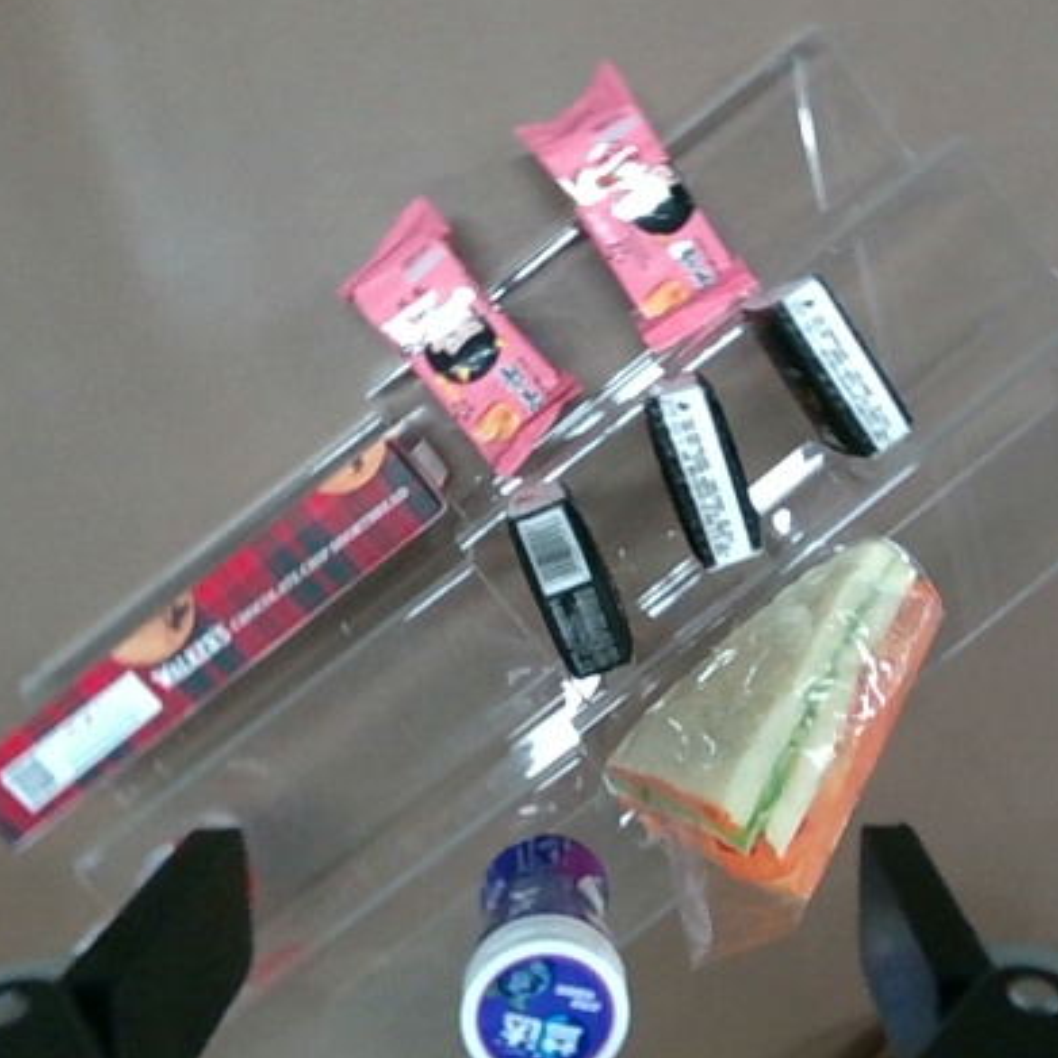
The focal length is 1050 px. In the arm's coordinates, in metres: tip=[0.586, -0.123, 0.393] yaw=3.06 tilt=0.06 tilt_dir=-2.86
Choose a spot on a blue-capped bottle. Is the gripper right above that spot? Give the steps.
Blue-capped bottle: at (547, 999)
Going straight down, the gripper lands at: (572, 543)
Offset right in the image ≈ -0.012 m
Offset up in the image ≈ -0.134 m
Image right, in the arm's axes = (cos(yaw), sin(yaw)) = (cos(3.06), sin(3.06)) = (-0.997, 0.082)
Image up, in the arm's axes = (-sin(yaw), cos(yaw)) = (-0.082, -0.997)
Move = offset right · image right + offset up · image up = -0.012 · (-0.997, 0.082) + (-0.134) · (-0.082, -0.997) = (0.023, 0.133) m
Goal = tip + move = (0.586, -0.123) + (0.023, 0.133) = (0.609, 0.010) m
Length of the move = √(0.023² + 0.133²) = 0.135 m
Lined up (within 0.02 m)? 0.135 ≥ 0.02, so no
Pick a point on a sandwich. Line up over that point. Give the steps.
Sandwich: at (794, 707)
Going straight down, the gripper lands at: (572, 543)
Offset right in the image ≈ 0.071 m
Offset up in the image ≈ -0.042 m
Image right, in the arm's axes = (cos(yaw), sin(yaw)) = (cos(3.06), sin(3.06)) = (-0.997, 0.082)
Image up, in the arm's axes = (-sin(yaw), cos(yaw)) = (-0.082, -0.997)
Move = offset right · image right + offset up · image up = 0.071 · (-0.997, 0.082) + (-0.042) · (-0.082, -0.997) = (-0.067, 0.048) m
Goal = tip + move = (0.586, -0.123) + (-0.067, 0.048) = (0.519, -0.075) m
Length of the move = √((-0.067)² + 0.048²) = 0.082 m
Already lined up (within 0.02 m)? 0.082 ≥ 0.02, so no
